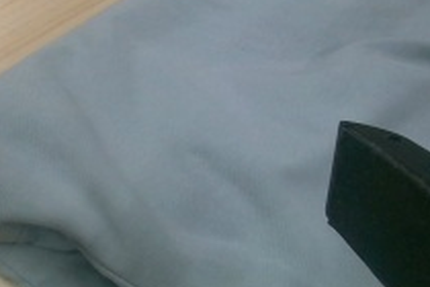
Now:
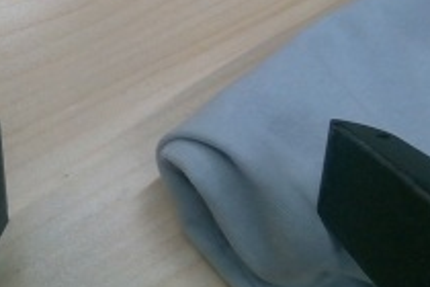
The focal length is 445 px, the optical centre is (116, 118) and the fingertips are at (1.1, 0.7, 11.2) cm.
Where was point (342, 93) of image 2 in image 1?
[58, 91]
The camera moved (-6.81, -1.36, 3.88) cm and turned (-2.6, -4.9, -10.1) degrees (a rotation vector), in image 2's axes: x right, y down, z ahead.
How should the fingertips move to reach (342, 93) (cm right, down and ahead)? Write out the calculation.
In image 1: (58, 91)
Lens distortion: small
Corrected for the turn = (58, 91) rotated by (2.6, 4.9, 10.1) degrees = (103, 65)
Parallax in x = 103 − 342 = -239 px
Pixels from centre = 103 − 116 = -13 px
Depth = (focal length × move right − pixels from centre × move ahead) ÷ parallax = (445 × (-6.81) − (-13) × 3.88) ÷ (-239) = (-3030.45 − (-50.44)) ÷ (-239) = -2980.01 ÷ (-239) = 12.5 cm
Right of the camera = (x − centre x) × depth ÷ focal length = (342 − 116) × 12.5 ÷ 445 = 6.3 cm
Down from the camera = (y − centre y) × depth ÷ focal length = (93 − 118) × 12.5 ÷ 445 = -0.7 cm
From the fingertips = (right, down, depth) − fingertips = (6.3, -0.7, 12.5) − (1.1, 0.7, 11.2) = (5.2, -1.4, 1.3) cm
Between the fingers? no
